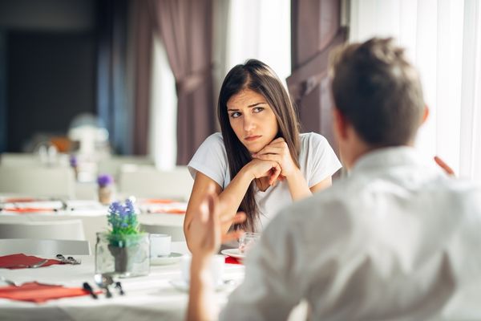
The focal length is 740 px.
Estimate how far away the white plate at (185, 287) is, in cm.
176.4
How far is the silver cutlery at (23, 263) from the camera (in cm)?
205.7
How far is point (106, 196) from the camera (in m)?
4.098
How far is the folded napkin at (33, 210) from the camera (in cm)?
372.5
